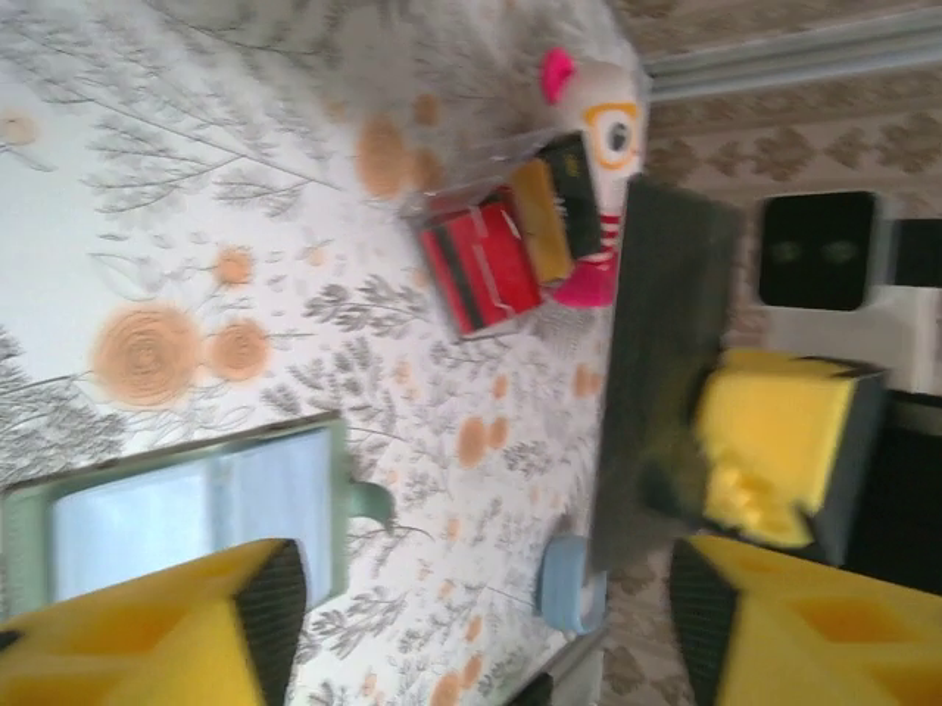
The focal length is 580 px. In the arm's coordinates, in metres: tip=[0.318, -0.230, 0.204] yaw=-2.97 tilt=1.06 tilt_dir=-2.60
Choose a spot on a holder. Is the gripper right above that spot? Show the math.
Holder: at (193, 515)
Spot straight below the gripper: (4, 425)
Error right in the picture ≈ 0.060 m
Error up in the picture ≈ -0.053 m
Picture right, in the arm's axes = (cos(yaw), sin(yaw)) = (cos(-2.97), sin(-2.97)) = (-0.985, -0.171)
Picture up, in the arm's axes = (-sin(yaw), cos(yaw)) = (0.171, -0.985)
Move = error right * picture right + error up * picture up = 0.060 * (-0.985, -0.171) + (-0.053) * (0.171, -0.985) = (-0.068, 0.042) m
Target = tip + move = (0.318, -0.230) + (-0.068, 0.042) = (0.250, -0.188) m
Length of the move = sqrt((-0.068)^2 + 0.042^2) = 0.080 m
Lined up (within 0.02 m)? 0.080 >= 0.02, so no
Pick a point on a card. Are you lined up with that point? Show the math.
Card: at (670, 353)
Spot straight below the gripper: (4, 425)
Error right in the picture ≈ 0.057 m
Error up in the picture ≈ 0.029 m
Picture right, in the arm's axes = (cos(yaw), sin(yaw)) = (cos(-2.97), sin(-2.97)) = (-0.985, -0.171)
Picture up, in the arm's axes = (-sin(yaw), cos(yaw)) = (0.171, -0.985)
Move = error right * picture right + error up * picture up = 0.057 * (-0.985, -0.171) + 0.029 * (0.171, -0.985) = (-0.051, -0.038) m
Target = tip + move = (0.318, -0.230) + (-0.051, -0.038) = (0.267, -0.268) m
Length of the move = sqrt((-0.051)^2 + (-0.038)^2) = 0.064 m
Lined up (within 0.02 m)? 0.064 >= 0.02, so no
